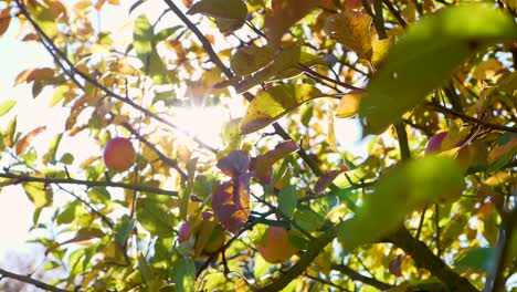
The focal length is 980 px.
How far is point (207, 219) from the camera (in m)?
1.243
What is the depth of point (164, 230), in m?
1.307
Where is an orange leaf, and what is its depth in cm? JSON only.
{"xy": [232, 202], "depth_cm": 114.6}
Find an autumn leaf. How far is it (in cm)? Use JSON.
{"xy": [276, 105], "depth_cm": 106.0}
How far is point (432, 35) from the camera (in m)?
0.646
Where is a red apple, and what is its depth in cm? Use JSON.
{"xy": [276, 246], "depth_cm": 148.4}
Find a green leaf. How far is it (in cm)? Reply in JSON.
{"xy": [402, 198], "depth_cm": 64.9}
